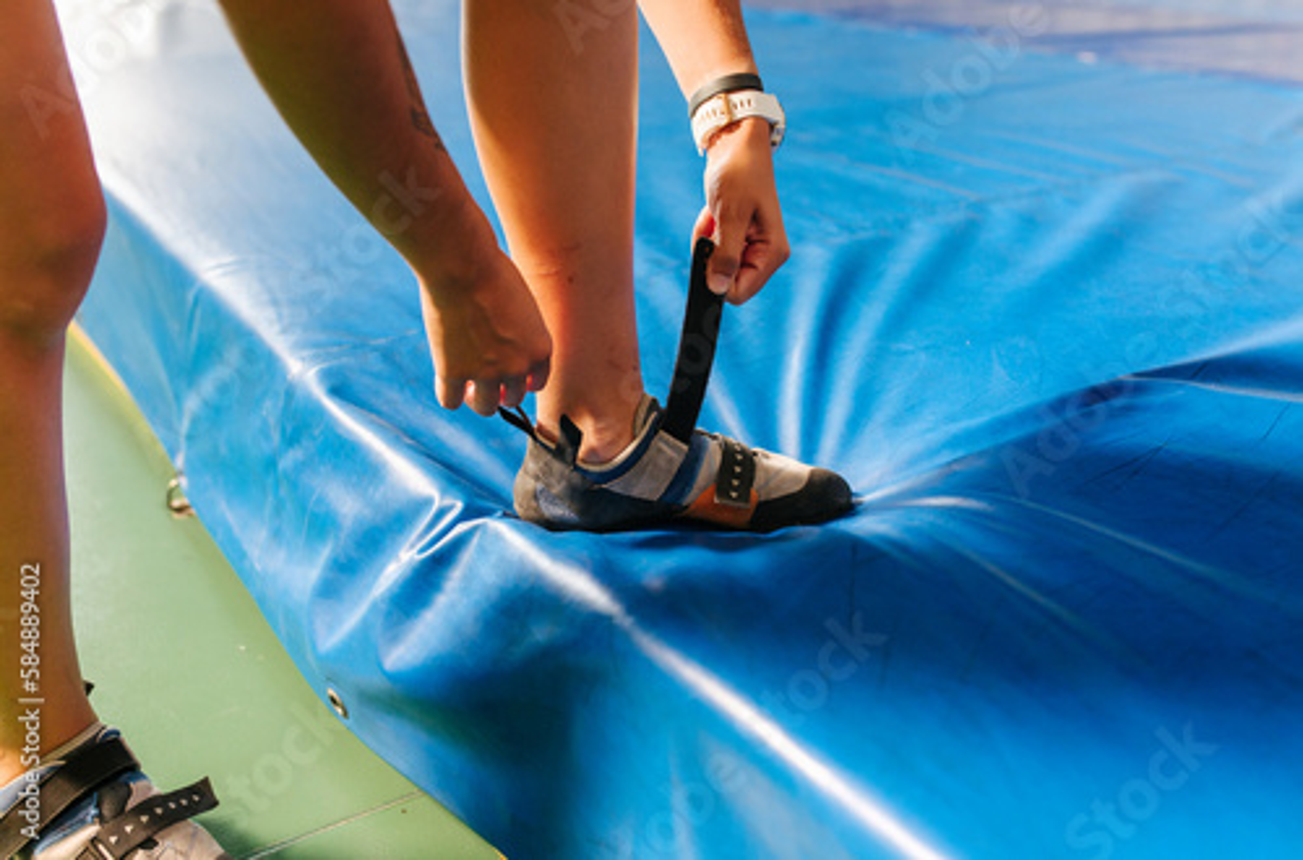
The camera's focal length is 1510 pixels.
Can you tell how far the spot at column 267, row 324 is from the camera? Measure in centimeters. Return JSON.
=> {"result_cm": 129.4}
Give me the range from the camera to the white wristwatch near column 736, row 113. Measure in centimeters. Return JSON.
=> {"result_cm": 109.1}
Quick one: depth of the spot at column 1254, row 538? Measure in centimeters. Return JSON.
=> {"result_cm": 99.5}
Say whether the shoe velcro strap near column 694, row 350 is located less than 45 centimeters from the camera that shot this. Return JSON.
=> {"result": false}
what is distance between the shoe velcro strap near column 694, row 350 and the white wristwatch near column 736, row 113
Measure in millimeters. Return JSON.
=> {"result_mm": 179}
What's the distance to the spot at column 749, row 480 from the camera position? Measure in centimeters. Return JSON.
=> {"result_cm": 105.4}
